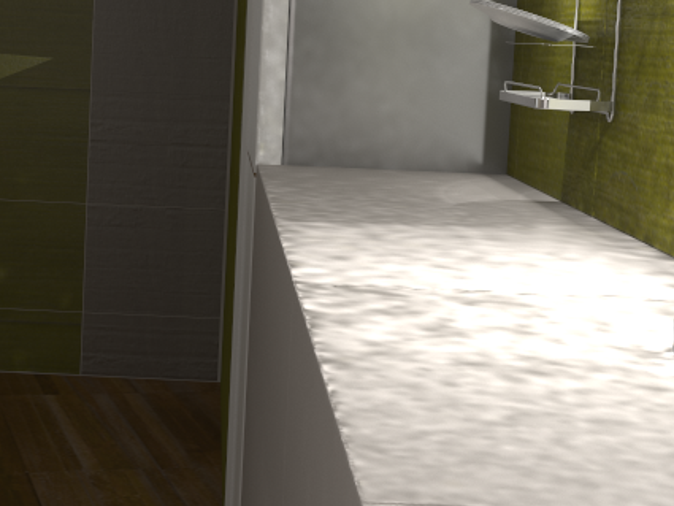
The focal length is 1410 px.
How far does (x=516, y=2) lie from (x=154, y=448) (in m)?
2.35

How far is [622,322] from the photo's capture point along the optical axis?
130cm

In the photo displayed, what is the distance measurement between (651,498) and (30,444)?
3.82 meters

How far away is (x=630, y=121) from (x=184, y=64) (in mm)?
3443

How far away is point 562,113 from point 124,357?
3335mm

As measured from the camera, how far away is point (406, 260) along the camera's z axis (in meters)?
1.57

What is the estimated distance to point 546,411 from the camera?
0.97 meters

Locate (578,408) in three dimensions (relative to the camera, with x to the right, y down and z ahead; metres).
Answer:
(0.16, 0.10, 0.99)

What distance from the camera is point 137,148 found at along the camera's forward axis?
205 inches

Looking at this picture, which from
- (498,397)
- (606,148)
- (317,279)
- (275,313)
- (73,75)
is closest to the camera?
(498,397)

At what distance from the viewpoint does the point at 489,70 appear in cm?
262

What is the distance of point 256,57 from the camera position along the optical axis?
9.13ft

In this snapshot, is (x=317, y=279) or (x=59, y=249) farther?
(x=59, y=249)

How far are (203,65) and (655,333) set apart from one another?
4.06 m

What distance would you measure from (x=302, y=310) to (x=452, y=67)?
4.68 ft

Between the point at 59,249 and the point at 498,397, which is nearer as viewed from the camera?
the point at 498,397

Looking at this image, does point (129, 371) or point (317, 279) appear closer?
point (317, 279)

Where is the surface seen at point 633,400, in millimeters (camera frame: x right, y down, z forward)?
(204, 101, 1020)

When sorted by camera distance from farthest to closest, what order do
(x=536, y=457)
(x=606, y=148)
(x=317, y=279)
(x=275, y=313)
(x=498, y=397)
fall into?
1. (x=606, y=148)
2. (x=275, y=313)
3. (x=317, y=279)
4. (x=498, y=397)
5. (x=536, y=457)

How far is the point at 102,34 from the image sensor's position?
5.12 metres

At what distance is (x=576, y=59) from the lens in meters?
2.18

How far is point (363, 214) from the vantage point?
1.95m

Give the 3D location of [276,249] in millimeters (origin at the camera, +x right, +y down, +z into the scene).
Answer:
(-75, -4, 1742)
